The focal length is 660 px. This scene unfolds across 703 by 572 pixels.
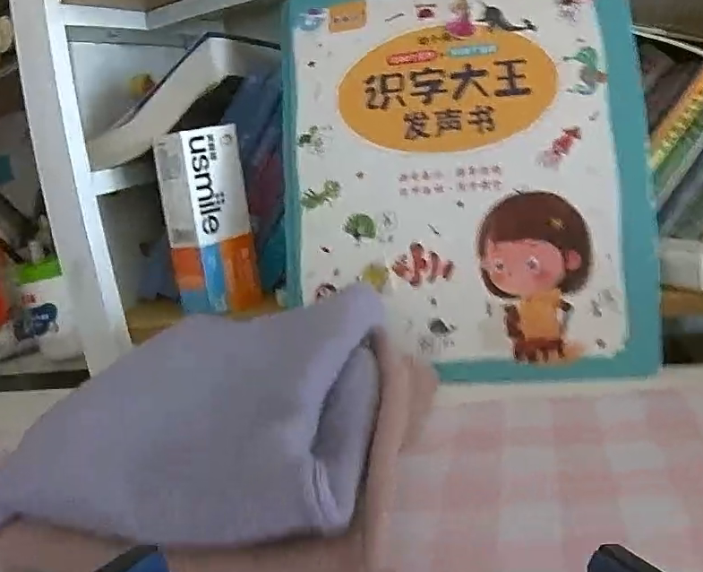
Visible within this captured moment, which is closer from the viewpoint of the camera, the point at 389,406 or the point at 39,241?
the point at 389,406

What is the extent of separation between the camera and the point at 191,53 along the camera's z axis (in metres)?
0.48

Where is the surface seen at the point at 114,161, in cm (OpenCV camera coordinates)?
(-19.3, -10.6, 51.9)

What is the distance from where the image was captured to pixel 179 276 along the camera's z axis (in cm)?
52.1

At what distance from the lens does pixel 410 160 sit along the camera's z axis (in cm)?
43.5

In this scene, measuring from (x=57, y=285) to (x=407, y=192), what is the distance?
0.36 meters

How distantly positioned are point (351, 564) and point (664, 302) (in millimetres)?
285

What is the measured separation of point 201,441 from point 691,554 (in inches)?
8.01

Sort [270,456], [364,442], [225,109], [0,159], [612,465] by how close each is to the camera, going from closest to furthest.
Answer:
1. [270,456]
2. [364,442]
3. [612,465]
4. [225,109]
5. [0,159]

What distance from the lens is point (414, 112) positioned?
43.6cm

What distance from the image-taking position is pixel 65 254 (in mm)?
506

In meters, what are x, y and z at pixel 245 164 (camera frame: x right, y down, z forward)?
(-0.085, -0.100, 0.533)

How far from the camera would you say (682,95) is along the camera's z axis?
0.42 metres

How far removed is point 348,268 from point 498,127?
0.444 feet

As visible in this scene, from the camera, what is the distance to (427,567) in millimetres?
242

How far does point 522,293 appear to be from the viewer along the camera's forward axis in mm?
406

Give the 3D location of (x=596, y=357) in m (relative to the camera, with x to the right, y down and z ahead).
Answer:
(0.150, 0.041, 0.387)

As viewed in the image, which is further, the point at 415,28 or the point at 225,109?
the point at 225,109

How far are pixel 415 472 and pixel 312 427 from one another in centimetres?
8.1

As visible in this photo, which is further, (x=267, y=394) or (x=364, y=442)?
(x=267, y=394)

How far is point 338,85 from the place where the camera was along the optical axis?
0.46 metres

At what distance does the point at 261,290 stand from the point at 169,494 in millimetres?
318

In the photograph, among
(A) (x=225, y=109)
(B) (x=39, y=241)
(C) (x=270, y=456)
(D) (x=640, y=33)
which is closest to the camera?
(C) (x=270, y=456)
